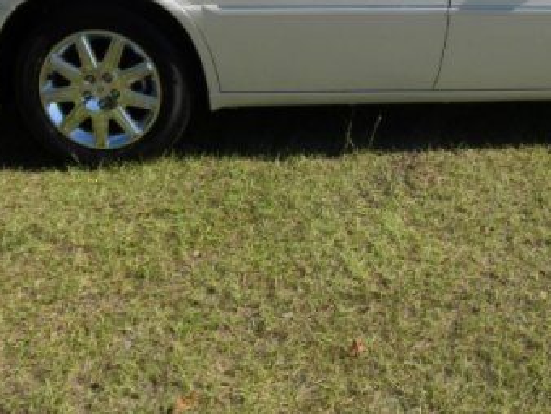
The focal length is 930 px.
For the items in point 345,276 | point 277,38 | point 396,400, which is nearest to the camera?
point 396,400

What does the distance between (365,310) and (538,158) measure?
135 centimetres

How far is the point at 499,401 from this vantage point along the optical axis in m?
2.56

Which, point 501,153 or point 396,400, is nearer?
point 396,400

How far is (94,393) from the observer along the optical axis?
2747 mm

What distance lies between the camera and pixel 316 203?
12.1ft

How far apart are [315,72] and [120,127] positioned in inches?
33.5

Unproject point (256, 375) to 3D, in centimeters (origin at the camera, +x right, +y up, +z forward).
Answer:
(-5, -48, 276)

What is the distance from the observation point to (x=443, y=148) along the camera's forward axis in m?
4.09

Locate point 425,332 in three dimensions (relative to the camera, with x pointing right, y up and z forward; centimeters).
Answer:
(46, -38, 288)

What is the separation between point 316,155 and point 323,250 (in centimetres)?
84

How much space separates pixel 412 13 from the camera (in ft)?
12.1

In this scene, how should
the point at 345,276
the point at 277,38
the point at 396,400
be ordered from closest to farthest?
the point at 396,400 < the point at 345,276 < the point at 277,38

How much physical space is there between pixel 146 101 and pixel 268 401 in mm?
1697

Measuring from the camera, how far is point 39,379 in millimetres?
2822

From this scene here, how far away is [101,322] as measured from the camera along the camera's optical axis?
306 centimetres

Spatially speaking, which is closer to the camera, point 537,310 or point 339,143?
point 537,310

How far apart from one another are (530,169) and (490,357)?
4.33 ft

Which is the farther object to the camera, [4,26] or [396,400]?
[4,26]

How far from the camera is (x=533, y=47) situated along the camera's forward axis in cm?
372

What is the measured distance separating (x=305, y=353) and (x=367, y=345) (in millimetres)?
185

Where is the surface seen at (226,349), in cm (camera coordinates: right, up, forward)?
(-14, -42, 288)

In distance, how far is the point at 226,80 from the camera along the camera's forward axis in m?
3.90
